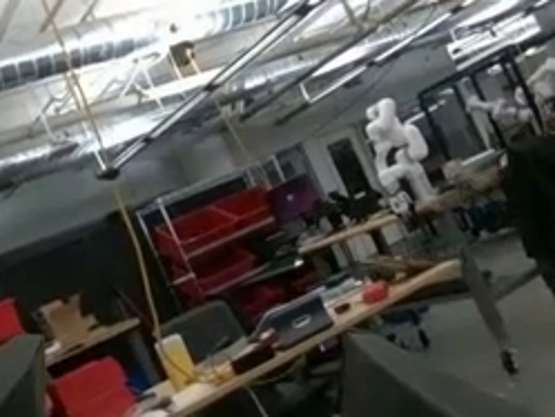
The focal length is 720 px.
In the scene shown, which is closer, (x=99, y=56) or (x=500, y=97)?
(x=99, y=56)

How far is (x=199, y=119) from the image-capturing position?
537.5 cm

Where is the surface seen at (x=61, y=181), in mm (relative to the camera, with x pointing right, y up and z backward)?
(-1516, 191, -4882)

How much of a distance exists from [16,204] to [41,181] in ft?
0.780

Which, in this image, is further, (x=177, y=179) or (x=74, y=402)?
(x=177, y=179)

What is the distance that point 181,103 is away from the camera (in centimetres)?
514.7

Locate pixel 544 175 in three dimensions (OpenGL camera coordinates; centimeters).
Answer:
(129.1, 15.8, -395.0)

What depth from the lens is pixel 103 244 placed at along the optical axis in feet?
15.739

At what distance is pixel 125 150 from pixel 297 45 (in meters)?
1.473

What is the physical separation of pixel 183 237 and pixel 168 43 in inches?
48.28

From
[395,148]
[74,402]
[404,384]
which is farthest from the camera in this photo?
[395,148]

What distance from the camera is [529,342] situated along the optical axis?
13.728 feet

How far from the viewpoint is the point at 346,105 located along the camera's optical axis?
18.263ft

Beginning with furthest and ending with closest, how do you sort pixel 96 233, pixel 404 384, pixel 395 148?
1. pixel 96 233
2. pixel 395 148
3. pixel 404 384

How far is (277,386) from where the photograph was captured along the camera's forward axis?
2.816 m

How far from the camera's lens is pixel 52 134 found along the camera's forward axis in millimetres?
4680

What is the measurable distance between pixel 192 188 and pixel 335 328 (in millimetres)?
2603

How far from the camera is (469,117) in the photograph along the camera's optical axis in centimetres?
527.2

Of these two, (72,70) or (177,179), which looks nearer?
(72,70)

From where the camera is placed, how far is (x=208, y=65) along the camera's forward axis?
201.80 inches

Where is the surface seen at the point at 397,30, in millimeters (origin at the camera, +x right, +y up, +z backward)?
(809, 1257, -5447)

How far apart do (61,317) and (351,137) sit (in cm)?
255.4

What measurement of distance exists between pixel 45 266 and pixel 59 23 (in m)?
1.615
